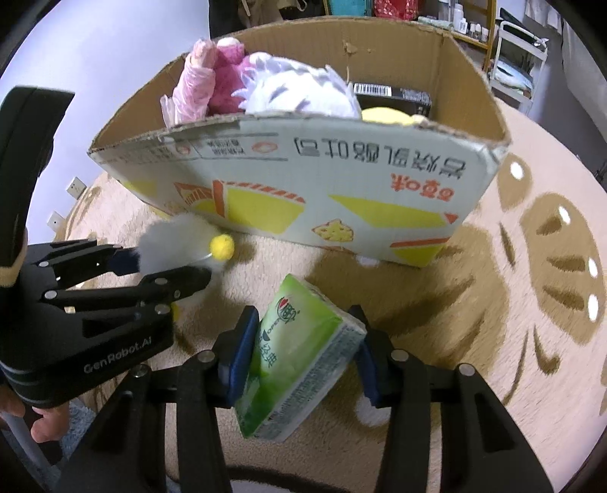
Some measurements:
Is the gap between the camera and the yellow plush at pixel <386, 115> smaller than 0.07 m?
No
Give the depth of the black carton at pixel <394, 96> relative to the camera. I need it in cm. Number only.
14.2
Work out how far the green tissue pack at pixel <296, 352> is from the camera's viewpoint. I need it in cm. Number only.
8.3
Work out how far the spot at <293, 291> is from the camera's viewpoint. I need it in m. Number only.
0.103
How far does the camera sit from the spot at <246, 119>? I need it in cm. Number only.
6.5
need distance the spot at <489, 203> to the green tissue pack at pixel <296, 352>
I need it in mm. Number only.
193
